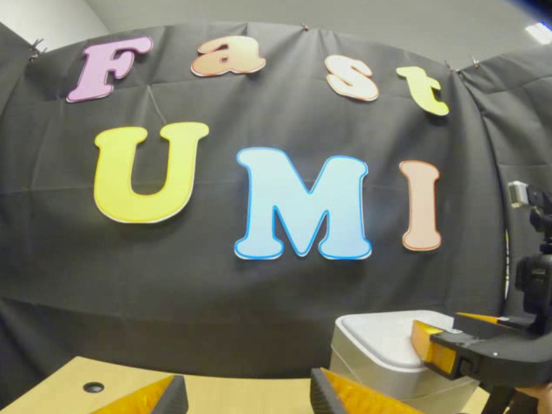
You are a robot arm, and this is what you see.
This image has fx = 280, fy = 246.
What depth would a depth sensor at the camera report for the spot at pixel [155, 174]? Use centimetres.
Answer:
Approx. 75.2 cm
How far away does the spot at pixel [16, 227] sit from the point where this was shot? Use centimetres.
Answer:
Approx. 63.3 cm
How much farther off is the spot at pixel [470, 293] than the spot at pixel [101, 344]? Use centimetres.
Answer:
Approx. 22.2 cm
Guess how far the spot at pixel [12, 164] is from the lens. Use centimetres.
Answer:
Approx. 66.7 cm
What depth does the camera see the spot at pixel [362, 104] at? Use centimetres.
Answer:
Approx. 93.1 cm
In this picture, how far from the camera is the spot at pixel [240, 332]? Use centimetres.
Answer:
Approx. 68.6 cm
